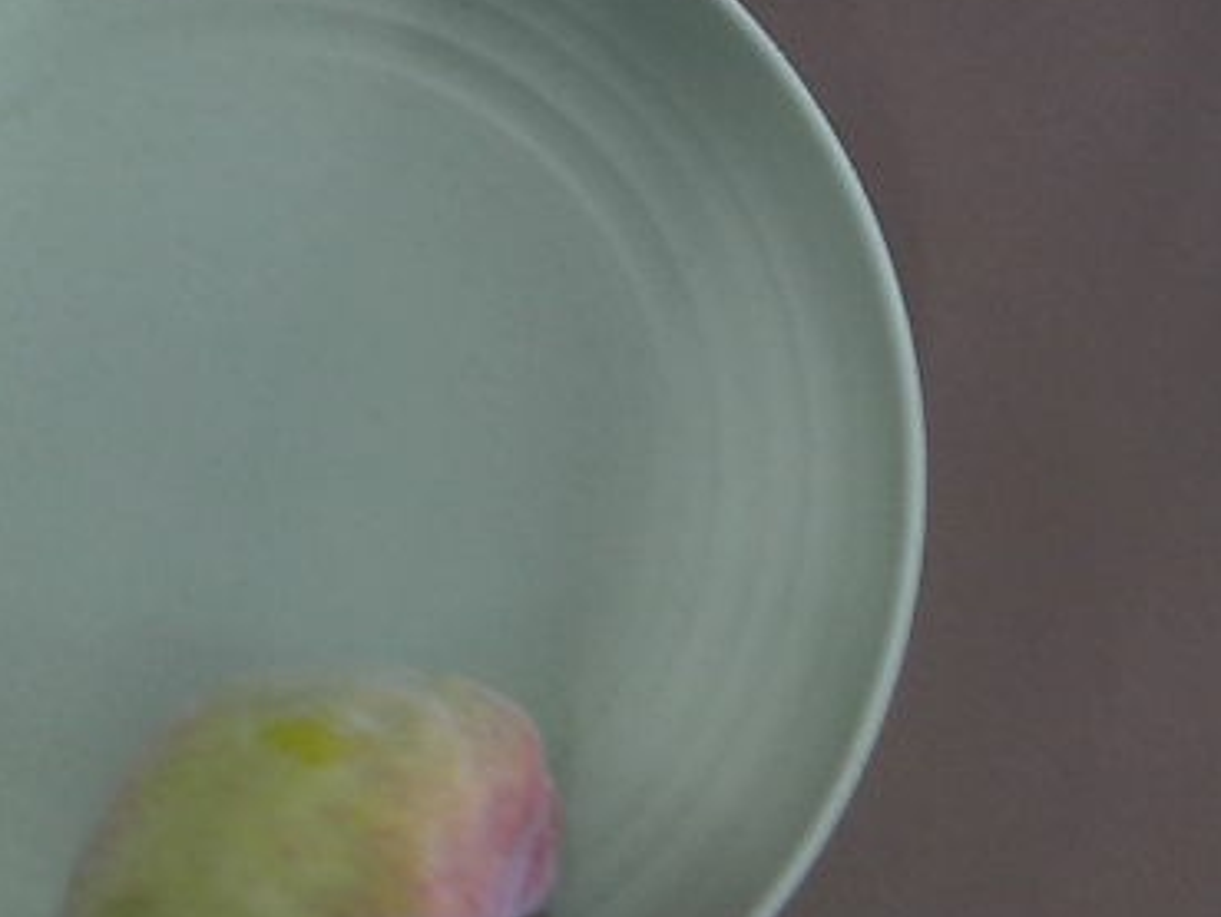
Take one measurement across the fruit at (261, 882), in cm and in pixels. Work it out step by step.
Physical size: about 6.9 cm
Endpoints: (74, 882), (550, 882)
Size in pixels = 550 - 74 = 476 px
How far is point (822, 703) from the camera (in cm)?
25.0
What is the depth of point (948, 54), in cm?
27.4
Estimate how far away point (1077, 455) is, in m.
0.273
